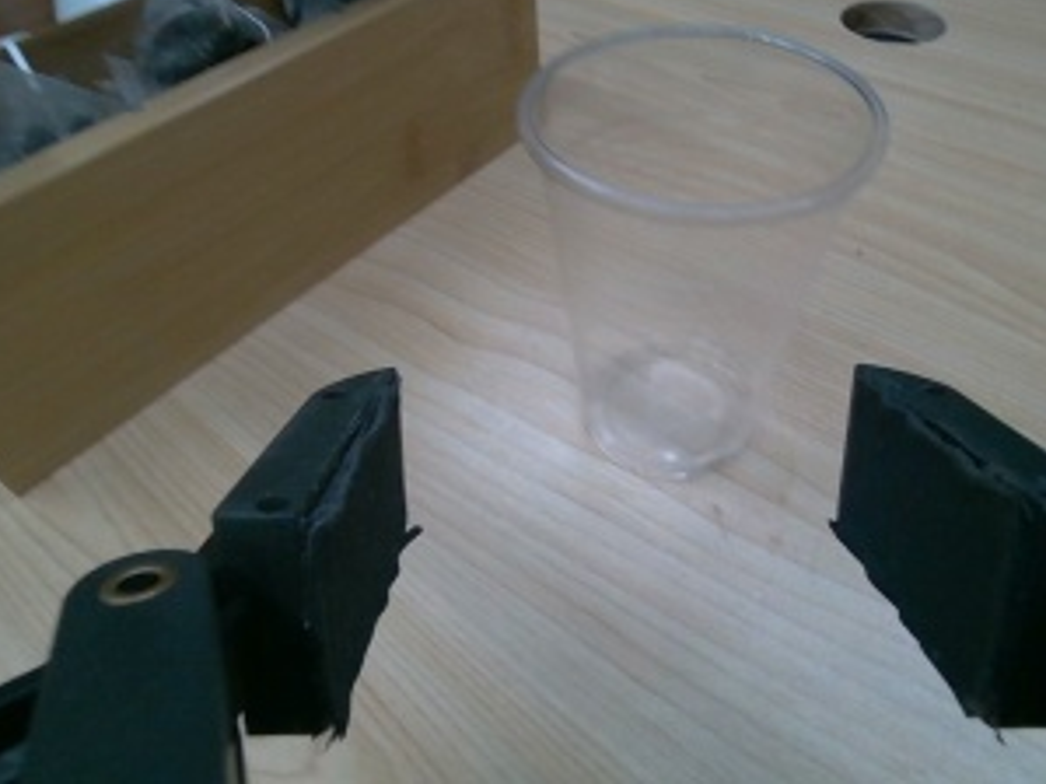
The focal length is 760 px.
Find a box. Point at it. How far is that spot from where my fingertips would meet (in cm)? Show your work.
Where the fingertips would meet: pixel (618, 408), depth ≈ 11.2 cm
Box: pixel (43, 295), depth ≈ 18.7 cm
Ahead = object depth − fingertip depth = 18.7 − 11.2 = 7.5 cm
Right of the fingertips ≈ -13.6 cm
Down from the fingertips ≈ -2.3 cm
Straight-line distance = √(ahead² + right² + down²) = √(7.5² + (-13.6)² + (-2.3)²) = 15.7 cm
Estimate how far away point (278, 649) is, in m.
0.07
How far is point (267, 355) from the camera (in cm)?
23.7
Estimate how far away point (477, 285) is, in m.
0.26
